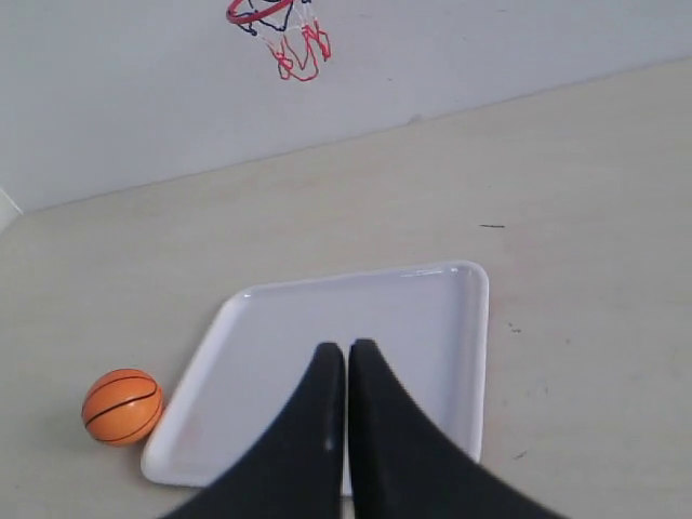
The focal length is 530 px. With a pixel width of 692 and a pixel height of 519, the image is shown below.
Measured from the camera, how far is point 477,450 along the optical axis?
315 mm

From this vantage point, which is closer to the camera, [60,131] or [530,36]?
[530,36]

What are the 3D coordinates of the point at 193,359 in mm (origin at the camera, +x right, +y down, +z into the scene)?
(-136, 110, 480)

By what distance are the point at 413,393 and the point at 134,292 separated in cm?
40.0

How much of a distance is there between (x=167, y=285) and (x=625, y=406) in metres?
0.48

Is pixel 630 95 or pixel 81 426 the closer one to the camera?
pixel 81 426

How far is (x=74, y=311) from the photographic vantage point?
2.149ft

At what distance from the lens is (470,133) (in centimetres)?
61.6

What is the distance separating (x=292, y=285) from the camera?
51.2cm

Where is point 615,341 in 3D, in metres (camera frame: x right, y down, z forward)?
(0.172, 0.066, 0.342)

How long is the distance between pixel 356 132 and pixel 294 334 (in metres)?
0.35

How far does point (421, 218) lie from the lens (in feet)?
1.72

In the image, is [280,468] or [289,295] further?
[289,295]

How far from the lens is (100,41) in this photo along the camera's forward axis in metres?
0.75

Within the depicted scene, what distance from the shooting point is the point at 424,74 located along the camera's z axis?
64.6 cm

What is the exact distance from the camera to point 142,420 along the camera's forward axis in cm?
42.0

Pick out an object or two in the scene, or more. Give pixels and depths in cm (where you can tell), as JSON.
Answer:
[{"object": "orange ball", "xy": [122, 407], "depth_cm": 41.1}, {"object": "white tray", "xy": [476, 358], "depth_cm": 36.5}, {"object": "hoop", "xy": [280, 27]}]

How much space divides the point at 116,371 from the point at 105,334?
169 millimetres
